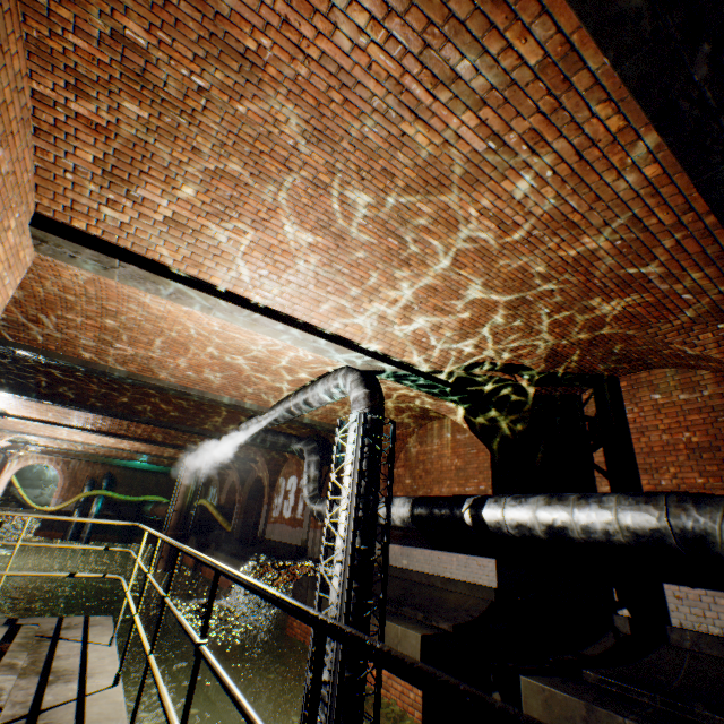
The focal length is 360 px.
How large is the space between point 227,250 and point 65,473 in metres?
35.7

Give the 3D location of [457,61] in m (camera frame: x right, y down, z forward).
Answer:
(0.66, -2.09, 2.52)

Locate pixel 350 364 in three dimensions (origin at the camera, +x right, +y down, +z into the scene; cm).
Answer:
(-22, 5, 668)

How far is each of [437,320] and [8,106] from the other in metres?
5.14

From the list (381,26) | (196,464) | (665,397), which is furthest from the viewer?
(196,464)

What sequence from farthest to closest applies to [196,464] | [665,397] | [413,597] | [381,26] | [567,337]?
1. [196,464]
2. [413,597]
3. [665,397]
4. [567,337]
5. [381,26]

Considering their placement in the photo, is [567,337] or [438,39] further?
[567,337]

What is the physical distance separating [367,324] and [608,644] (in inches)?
247

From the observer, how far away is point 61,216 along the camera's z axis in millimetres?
4113

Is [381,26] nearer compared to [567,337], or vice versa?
[381,26]

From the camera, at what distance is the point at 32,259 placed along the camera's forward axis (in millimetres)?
4453

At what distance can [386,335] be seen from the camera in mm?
6055

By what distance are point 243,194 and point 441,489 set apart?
8.77m

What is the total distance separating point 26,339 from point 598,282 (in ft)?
34.2

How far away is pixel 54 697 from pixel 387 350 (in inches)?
216

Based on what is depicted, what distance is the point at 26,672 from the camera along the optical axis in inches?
139

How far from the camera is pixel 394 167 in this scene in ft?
11.5

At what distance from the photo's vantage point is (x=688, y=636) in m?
5.23

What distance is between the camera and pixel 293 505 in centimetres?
1708

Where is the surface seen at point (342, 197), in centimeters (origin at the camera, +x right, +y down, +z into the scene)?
(-21, -176, 388)

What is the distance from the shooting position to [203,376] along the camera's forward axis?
29.0ft

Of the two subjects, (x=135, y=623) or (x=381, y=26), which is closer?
(x=381, y=26)

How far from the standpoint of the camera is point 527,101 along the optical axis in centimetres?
267
